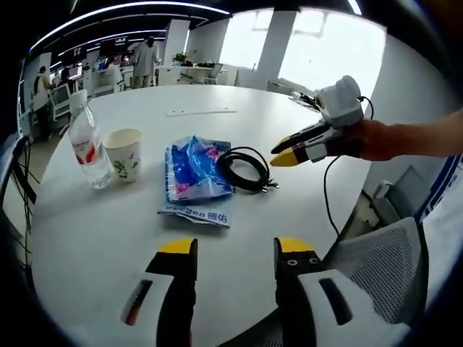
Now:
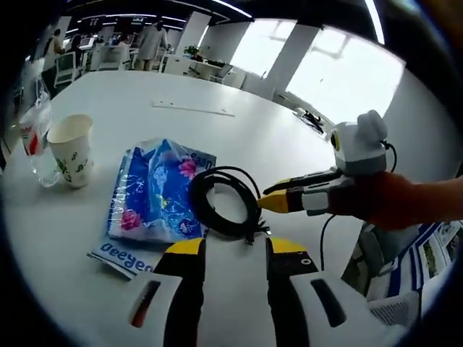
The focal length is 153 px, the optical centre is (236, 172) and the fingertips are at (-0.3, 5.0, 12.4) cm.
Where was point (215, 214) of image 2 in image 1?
[238, 177]
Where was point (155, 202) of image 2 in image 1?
[200, 171]
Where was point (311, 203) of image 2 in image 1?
[314, 153]
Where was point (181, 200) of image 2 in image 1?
[213, 173]
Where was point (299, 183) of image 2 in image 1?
[299, 139]
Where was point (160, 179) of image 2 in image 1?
[197, 161]
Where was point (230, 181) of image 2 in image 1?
[243, 157]
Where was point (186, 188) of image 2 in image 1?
[215, 165]
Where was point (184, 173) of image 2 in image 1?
[211, 156]
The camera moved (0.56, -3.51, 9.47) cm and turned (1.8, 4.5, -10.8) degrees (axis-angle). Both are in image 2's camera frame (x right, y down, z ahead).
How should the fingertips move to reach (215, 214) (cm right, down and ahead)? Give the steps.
Match in image 1: (238, 177)
Lens distortion: small
Corrected for the turn = (238, 177) rotated by (-1.8, -4.5, 10.8) degrees = (225, 181)
Parallax in y = 181 - 214 = -33 px
Pixels from centre = 181 - 172 = 9 px
Depth = (focal length × move down - pixels from centre × move ahead) / parallax = (153 × (-3.51) - 9 × 9.47) / (-33) = (-537.03 - 85.23) / (-33) = -622.26 / (-33) = 18.9 cm
Right of the camera ≈ -2.7 cm
Down from the camera ≈ 5.4 cm
From the fingertips = (right, down, depth) - fingertips = (-2.7, 5.4, 18.9) - (-0.3, 5.0, 12.4) = (-2.4, 0.4, 6.5) cm
Would closing now pinch that exact spot? no
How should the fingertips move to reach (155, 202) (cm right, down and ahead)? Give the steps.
Match in image 1: (200, 171)
Lens distortion: too large to triangulate
Estimated depth ≈ 13.2 cm
Right of the camera ≈ -7.9 cm
Down from the camera ≈ 2.9 cm
From the fingertips = (right, down, depth) - fingertips = (-7.9, 2.9, 13.2) - (-0.3, 5.0, 12.4) = (-7.6, -2.1, 0.8) cm
Would closing now pinch that exact spot? no
